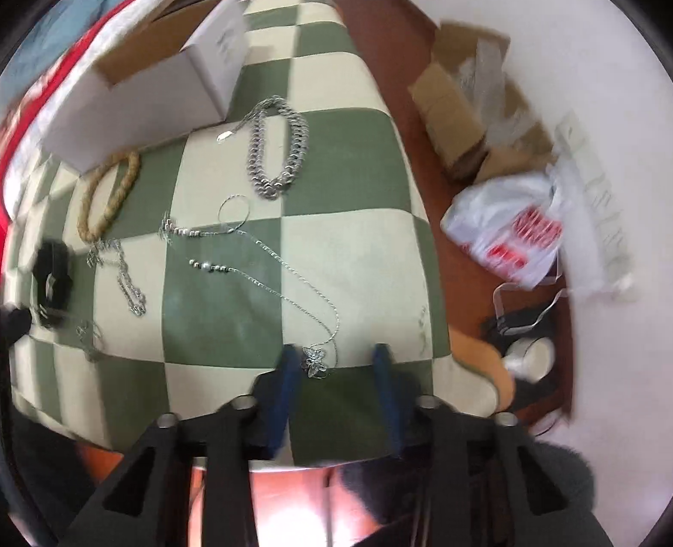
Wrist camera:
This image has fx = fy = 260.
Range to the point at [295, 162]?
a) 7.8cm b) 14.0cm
b
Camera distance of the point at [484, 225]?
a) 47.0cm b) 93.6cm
a
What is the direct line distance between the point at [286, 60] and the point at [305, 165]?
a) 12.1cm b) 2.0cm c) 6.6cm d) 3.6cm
a
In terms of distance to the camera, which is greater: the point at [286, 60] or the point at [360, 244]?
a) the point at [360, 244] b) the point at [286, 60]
b
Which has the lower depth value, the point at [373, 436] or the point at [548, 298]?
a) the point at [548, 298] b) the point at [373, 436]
b
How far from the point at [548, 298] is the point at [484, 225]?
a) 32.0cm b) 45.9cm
a
